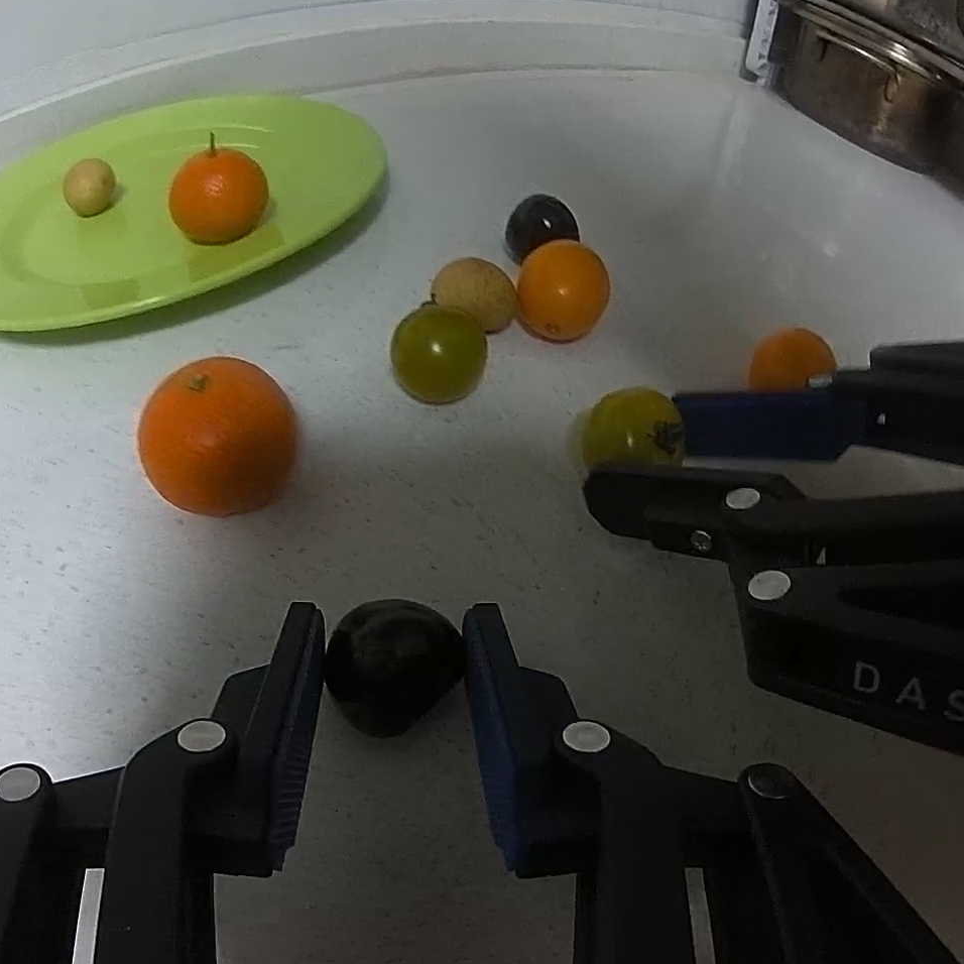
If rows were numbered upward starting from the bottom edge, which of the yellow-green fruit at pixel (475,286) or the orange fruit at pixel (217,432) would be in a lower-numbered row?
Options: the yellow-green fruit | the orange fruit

the orange fruit

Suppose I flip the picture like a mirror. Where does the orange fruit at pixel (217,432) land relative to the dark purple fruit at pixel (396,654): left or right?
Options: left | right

right

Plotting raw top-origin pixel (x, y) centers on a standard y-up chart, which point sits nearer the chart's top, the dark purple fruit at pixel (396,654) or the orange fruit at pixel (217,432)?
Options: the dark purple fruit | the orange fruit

the dark purple fruit

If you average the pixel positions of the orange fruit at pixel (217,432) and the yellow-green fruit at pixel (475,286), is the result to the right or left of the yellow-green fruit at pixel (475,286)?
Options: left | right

left

